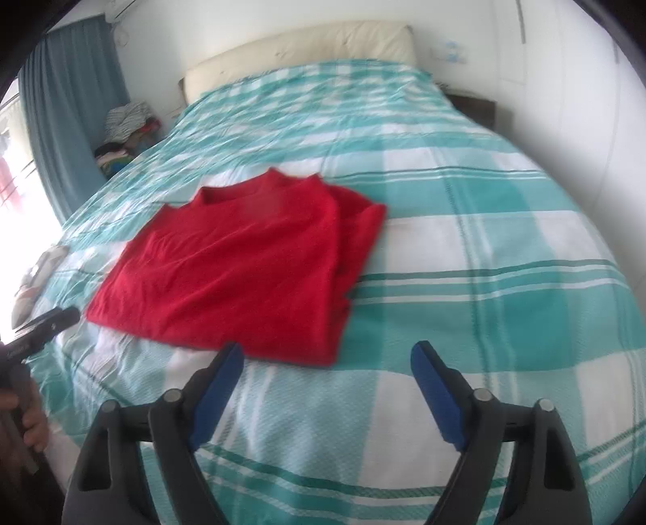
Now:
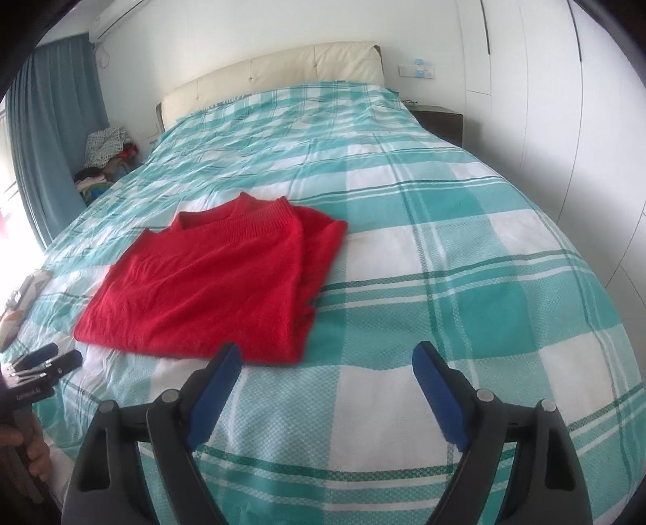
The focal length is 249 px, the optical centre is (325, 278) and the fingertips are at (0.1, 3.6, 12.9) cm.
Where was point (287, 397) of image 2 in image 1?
[318, 403]
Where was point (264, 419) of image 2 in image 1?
[291, 426]
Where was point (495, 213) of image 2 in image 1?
[540, 211]
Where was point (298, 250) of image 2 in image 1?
[334, 233]
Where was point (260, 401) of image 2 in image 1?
[287, 405]
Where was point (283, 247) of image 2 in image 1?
[317, 228]
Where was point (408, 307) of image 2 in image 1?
[452, 307]
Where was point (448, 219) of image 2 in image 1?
[493, 212]
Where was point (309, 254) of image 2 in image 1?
[346, 239]
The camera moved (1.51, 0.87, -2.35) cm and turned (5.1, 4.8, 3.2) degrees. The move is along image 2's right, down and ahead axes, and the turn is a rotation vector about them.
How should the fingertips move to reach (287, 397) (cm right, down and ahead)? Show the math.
In image 1: (318, 403)
Lens distortion: small
With the camera's turn undone = (318, 403) rotated by (-5.1, -4.8, -3.2) degrees = (304, 434)
Disparity in y = 434 - 397 = 37 px
Pixels from centre = 434 - 278 = 156 px
Depth = (focal length * move down - pixels from centre * move ahead) / disparity = (249 * 0.87 - 156 * (-2.35)) / 37 = (216.63 - (-366.6)) / 37 = 583.23 / 37 = 15.8 cm
Right of the camera ~ -2.7 cm
Down from the camera ~ 8.3 cm
Offset = (right, down, depth) - fingertips = (-2.7, 8.3, 15.8) - (0.1, 3.6, 12.9) = (-2.8, 4.7, 2.9) cm
Is that point where the fingertips would close? no
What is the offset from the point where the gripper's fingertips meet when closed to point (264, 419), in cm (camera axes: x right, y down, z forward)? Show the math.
In image 1: (291, 426)
Lens distortion: significant, but it mostly cancels in the depth
With the camera's turn undone = (291, 426) rotated by (-5.1, -4.8, -3.2) degrees = (276, 463)
Disparity in y = 463 - 419 = 44 px
Pixels from centre = 463 - 278 = 185 px
Depth = (focal length * move down - pixels from centre * move ahead) / disparity = (249 * 0.87 - 185 * (-2.35)) / 44 = (216.63 - (-434.75)) / 44 = 651.38 / 44 = 14.8 cm
Right of the camera ~ -4.2 cm
Down from the camera ~ 9.7 cm
Offset = (right, down, depth) - fingertips = (-4.2, 9.7, 14.8) - (0.1, 3.6, 12.9) = (-4.3, 6.1, 1.9) cm
Is that point where the fingertips would close? no
